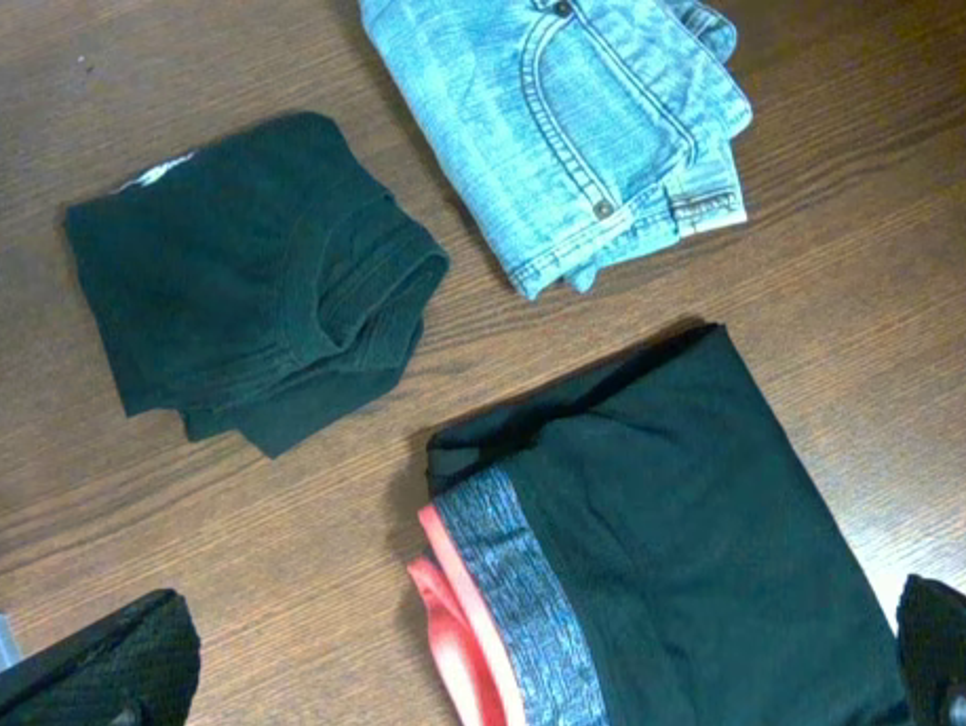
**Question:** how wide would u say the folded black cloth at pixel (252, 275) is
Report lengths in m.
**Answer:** About 0.166m, judging by the image.

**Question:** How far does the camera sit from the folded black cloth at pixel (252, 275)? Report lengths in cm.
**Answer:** 33.6cm, roughly.

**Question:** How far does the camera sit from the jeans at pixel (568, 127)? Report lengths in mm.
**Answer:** 348mm.

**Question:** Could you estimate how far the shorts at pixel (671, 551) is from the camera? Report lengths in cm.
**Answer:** 33.2cm, roughly.

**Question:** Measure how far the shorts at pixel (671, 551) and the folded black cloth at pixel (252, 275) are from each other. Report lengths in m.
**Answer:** Estimated: 0.246m.

